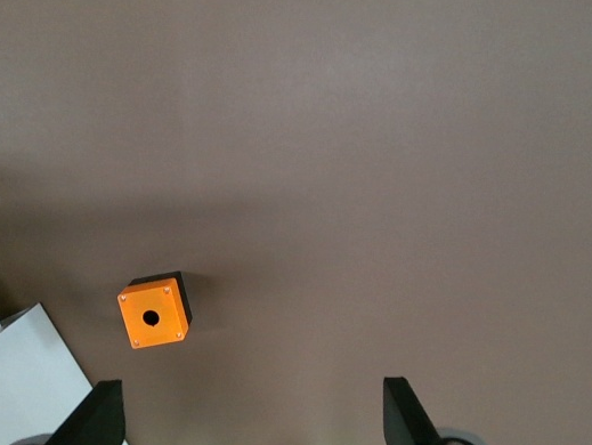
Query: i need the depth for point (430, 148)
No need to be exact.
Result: ~24 inches
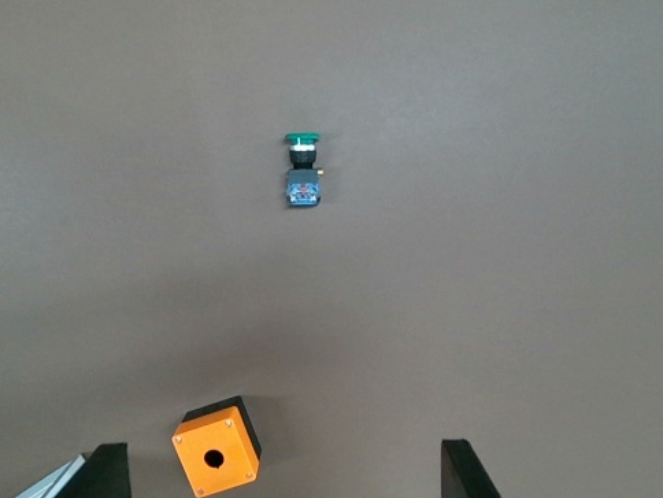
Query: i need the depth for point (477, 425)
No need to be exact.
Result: ~25 inches
